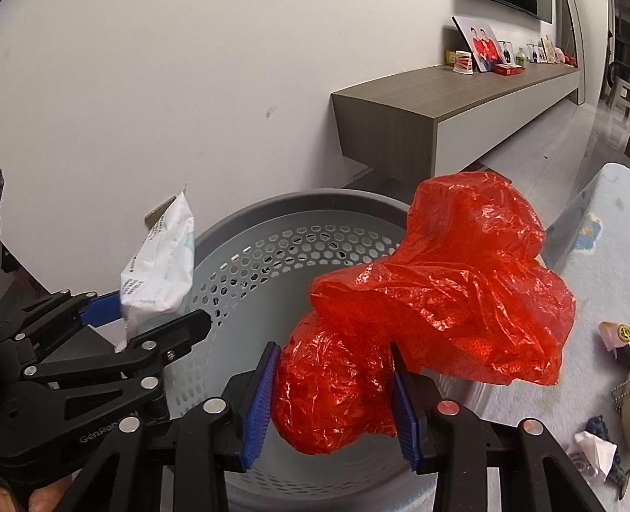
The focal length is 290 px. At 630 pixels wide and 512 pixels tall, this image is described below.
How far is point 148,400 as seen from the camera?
0.08 meters

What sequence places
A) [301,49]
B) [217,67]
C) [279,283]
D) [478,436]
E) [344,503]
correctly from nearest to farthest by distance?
[478,436]
[344,503]
[279,283]
[217,67]
[301,49]

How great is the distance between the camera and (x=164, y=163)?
0.54 metres

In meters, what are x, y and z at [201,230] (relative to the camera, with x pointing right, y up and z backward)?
(-0.281, 0.068, -0.683)

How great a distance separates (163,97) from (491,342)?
640 millimetres

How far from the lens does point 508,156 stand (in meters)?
1.03

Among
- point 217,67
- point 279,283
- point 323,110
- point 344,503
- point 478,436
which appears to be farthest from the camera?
point 323,110

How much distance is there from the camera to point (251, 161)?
67.5cm

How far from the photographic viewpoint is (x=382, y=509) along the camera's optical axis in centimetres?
9.9

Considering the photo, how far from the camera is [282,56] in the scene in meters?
0.56

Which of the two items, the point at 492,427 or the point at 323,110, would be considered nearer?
the point at 492,427

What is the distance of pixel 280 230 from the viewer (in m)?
0.29

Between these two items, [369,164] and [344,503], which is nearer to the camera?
[344,503]

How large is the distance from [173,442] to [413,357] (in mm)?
85

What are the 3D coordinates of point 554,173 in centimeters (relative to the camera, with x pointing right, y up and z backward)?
(104.3, 40.1, -92.7)

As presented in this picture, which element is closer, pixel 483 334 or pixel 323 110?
pixel 483 334

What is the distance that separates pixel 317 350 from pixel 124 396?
0.246 feet

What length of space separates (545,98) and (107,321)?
1673mm

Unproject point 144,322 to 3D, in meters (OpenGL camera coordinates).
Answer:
(-0.084, -0.030, -0.122)

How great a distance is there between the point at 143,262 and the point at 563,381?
27.5 cm

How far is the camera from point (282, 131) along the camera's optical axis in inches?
26.73

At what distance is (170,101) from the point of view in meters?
0.48

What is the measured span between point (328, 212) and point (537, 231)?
0.20 meters
